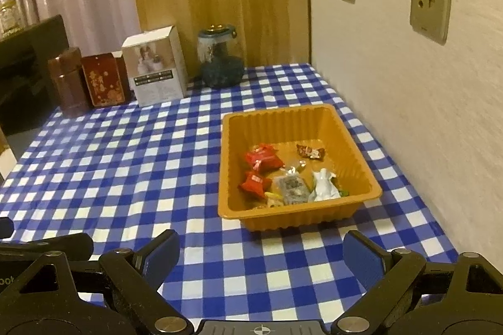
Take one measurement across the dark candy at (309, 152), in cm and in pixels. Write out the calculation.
Physical span ≈ 5.2 cm
Opposite edges: (297, 151), (324, 154)
Span in the image = √((324 − 297)² + (154 − 151)²) = 27 px
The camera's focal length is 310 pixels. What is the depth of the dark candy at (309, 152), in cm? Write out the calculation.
Depth = focal length × physical span ÷ span in the image = 310 × 5.2 ÷ 27 = 59.7 cm
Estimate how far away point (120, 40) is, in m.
1.603
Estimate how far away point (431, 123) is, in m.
0.410
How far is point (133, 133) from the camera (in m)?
0.700
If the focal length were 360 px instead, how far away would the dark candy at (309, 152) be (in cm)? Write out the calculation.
Depth = focal length × physical span ÷ span in the image = 360 × 5.2 ÷ 27 = 69.3 cm
